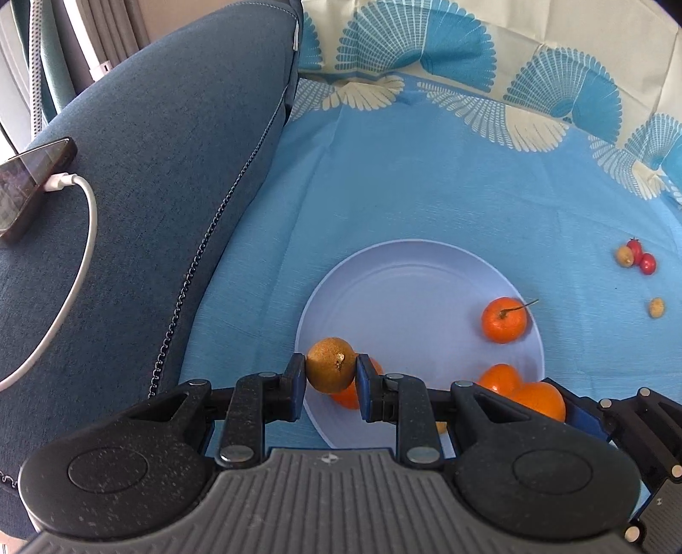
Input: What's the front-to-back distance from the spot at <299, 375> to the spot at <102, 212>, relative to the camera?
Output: Roughly 3.3 centimetres farther from the camera.
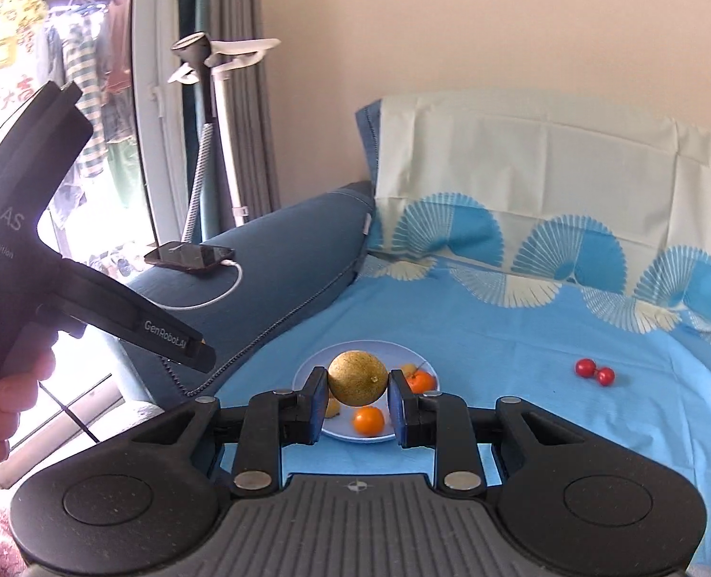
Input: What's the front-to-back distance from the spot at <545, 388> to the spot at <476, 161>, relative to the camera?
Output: Roughly 26.3 centimetres farther from the camera.
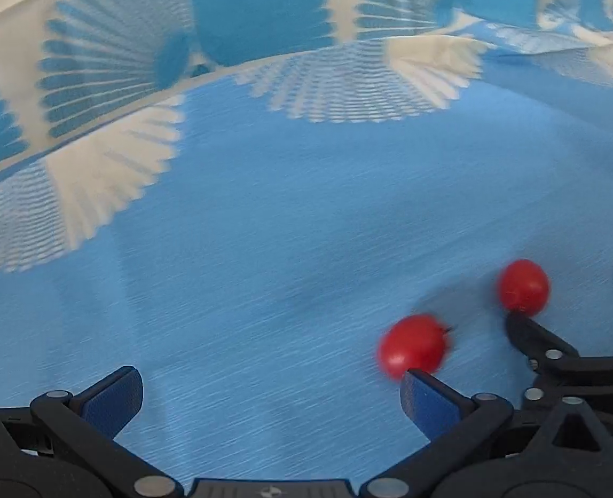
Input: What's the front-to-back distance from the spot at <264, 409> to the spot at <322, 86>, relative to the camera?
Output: Roughly 13.3 centimetres farther from the camera.
